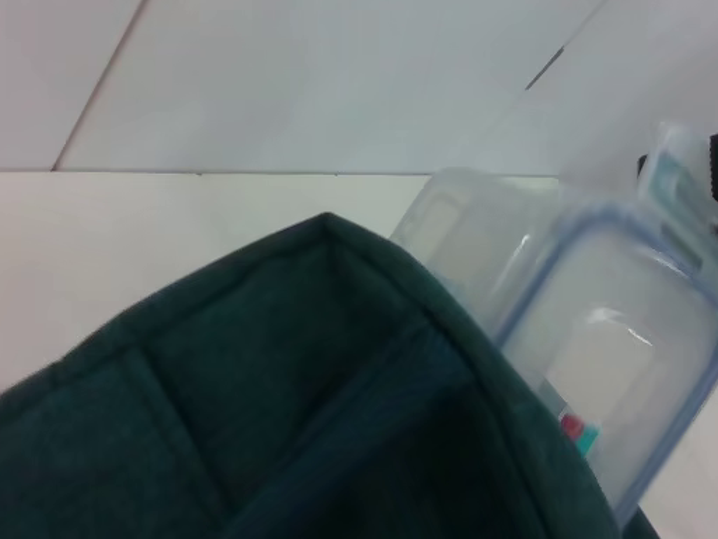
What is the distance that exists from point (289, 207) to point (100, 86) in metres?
0.182

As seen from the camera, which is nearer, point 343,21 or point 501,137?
point 343,21

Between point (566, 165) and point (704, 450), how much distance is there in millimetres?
316

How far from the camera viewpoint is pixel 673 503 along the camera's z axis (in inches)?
24.83

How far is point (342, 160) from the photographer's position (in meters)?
0.626

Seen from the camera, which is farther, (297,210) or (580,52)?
(580,52)

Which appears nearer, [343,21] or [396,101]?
[343,21]

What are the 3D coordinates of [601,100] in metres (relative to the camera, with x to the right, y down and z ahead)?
(0.222, -0.156, 0.782)

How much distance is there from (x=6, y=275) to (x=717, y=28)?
2.165 feet

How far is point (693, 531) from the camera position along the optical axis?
62.1cm

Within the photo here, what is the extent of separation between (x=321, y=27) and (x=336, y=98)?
76 mm

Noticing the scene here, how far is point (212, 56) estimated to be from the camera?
0.453 m

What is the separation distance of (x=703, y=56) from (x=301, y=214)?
468 mm

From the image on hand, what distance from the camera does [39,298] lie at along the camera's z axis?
409 millimetres

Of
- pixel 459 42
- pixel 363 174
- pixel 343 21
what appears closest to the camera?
pixel 343 21

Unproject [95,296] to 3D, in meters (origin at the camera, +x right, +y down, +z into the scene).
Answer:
(-0.131, 0.013, 0.430)

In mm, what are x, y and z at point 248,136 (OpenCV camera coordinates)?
(-69, -84, 535)

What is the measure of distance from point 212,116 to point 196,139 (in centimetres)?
2.0

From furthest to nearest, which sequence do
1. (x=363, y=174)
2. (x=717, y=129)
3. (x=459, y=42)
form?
(x=717, y=129) → (x=363, y=174) → (x=459, y=42)

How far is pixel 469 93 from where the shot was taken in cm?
63.7

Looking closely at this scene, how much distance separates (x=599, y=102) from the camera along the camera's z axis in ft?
2.569

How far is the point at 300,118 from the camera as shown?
54.6 cm

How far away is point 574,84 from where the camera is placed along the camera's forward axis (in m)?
0.722
